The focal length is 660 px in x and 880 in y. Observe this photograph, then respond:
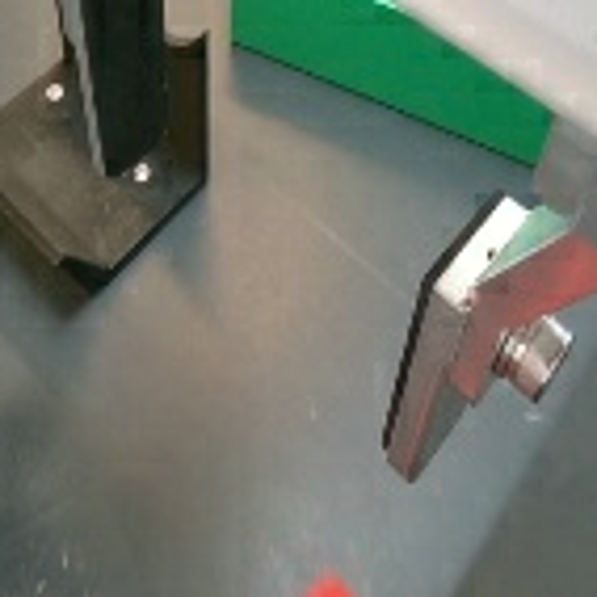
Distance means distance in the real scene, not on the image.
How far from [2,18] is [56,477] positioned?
0.270m

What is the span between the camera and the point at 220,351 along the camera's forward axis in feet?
1.089

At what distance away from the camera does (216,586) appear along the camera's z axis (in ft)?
0.898

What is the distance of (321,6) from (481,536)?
25.0 cm

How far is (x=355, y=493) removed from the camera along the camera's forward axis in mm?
302

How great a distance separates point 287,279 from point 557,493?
0.153m

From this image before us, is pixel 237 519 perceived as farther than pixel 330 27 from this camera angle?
No

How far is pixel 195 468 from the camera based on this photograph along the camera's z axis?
299 millimetres

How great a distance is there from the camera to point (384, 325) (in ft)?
1.151

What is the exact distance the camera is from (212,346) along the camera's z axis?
333mm

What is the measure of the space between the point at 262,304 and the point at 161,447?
0.268 feet

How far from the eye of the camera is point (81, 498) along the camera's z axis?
28.5cm

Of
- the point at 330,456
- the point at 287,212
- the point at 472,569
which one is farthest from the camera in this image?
the point at 287,212

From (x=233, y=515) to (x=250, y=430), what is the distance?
3.4 cm

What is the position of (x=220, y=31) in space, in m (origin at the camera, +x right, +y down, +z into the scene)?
(-0.053, -0.134, 0.455)

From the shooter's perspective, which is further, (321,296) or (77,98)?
(77,98)

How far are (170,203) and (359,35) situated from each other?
0.141 m

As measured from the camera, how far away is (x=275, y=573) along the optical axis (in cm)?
28.0

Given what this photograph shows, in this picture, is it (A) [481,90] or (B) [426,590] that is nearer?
(B) [426,590]

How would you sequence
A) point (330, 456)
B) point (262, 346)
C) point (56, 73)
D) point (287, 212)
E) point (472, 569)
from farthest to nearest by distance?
point (56, 73) → point (287, 212) → point (262, 346) → point (330, 456) → point (472, 569)

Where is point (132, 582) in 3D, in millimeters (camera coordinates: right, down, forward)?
(-71, 92, 270)

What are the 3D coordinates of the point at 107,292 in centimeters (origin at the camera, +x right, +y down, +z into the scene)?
(-10.2, -0.3, 34.2)

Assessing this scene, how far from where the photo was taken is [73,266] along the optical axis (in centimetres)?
34.7
